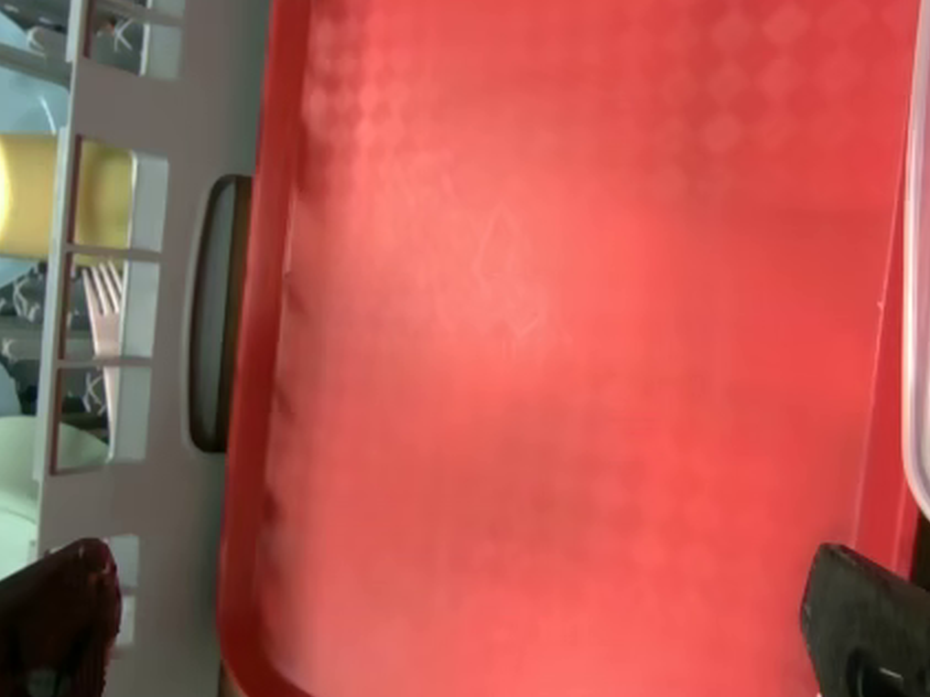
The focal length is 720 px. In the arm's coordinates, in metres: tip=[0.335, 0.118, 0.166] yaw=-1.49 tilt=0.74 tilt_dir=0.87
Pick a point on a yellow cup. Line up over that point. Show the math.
Yellow cup: at (9, 159)
Where the gripper would land: (743, 445)
Offset right in the picture ≈ -0.294 m
Offset up in the picture ≈ 0.119 m
Picture right, in the arm's axes = (cos(yaw), sin(yaw)) = (cos(-1.49), sin(-1.49)) = (0.081, -0.997)
Picture up, in the arm's axes = (-sin(yaw), cos(yaw)) = (0.997, 0.081)
Move = offset right × picture right + offset up × picture up = -0.294 × (0.081, -0.997) + 0.119 × (0.997, 0.081) = (0.095, 0.303) m
Goal = tip + move = (0.335, 0.118) + (0.095, 0.303) = (0.430, 0.421) m
Distance to move = √(0.095² + 0.303²) = 0.318 m
Lined up to begin with (within 0.02 m)? 0.318 ≥ 0.02, so no
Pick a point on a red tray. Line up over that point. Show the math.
Red tray: at (563, 435)
Where the gripper would land: (743, 445)
Offset right in the picture ≈ -0.067 m
Offset up in the picture ≈ -0.001 m
Picture right, in the arm's axes = (cos(yaw), sin(yaw)) = (cos(-1.49), sin(-1.49)) = (0.081, -0.997)
Picture up, in the arm's axes = (-sin(yaw), cos(yaw)) = (0.997, 0.081)
Move = offset right × picture right + offset up × picture up = -0.067 × (0.081, -0.997) + (-0.001) × (0.997, 0.081) = (-0.006, 0.067) m
Goal = tip + move = (0.335, 0.118) + (-0.006, 0.067) = (0.329, 0.185) m
Distance to move = √((-0.006)² + 0.067²) = 0.067 m
Lined up to begin with (within 0.02 m)? 0.067 ≥ 0.02, so no
